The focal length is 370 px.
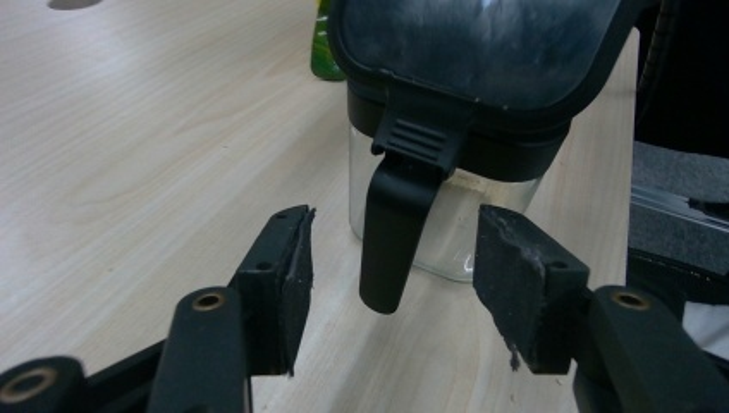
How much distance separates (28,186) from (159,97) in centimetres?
10.0

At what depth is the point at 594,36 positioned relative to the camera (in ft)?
0.33

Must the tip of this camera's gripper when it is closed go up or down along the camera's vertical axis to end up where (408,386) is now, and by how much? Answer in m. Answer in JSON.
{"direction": "down", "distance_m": 0.062}

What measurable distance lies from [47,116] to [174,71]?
0.291 ft

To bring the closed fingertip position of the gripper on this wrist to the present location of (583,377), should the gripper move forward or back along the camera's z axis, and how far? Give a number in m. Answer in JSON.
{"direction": "back", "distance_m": 0.045}

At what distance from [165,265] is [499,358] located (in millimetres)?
150

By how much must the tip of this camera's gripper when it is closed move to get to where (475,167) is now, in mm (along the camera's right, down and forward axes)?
(24, -18, 3)

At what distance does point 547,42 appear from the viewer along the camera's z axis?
10.2 centimetres

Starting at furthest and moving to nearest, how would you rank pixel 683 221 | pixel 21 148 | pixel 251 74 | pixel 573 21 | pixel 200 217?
pixel 683 221
pixel 251 74
pixel 21 148
pixel 200 217
pixel 573 21

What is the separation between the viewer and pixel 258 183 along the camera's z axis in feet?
0.68

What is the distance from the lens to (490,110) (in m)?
0.10

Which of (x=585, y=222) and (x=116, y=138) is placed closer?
(x=585, y=222)

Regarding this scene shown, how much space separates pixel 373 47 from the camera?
0.11 m

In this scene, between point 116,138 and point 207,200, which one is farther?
point 116,138

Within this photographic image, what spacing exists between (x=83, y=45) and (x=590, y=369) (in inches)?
15.97

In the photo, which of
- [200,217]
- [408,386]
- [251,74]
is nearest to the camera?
[408,386]

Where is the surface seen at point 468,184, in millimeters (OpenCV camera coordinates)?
(41, -8, 143)

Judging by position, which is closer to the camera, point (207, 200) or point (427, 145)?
point (427, 145)

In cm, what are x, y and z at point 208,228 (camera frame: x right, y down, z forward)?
(-7.7, 1.1, 18.5)

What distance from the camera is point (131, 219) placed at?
0.610 feet

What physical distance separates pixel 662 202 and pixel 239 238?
1.39 meters

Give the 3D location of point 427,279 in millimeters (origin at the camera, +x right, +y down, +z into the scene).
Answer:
(30, 34, 172)

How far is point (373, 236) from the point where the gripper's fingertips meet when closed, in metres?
0.009

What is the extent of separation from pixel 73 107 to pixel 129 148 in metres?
0.07

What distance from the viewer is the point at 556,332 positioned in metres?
0.07

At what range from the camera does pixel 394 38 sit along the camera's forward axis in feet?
0.36

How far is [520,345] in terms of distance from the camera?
7.8cm
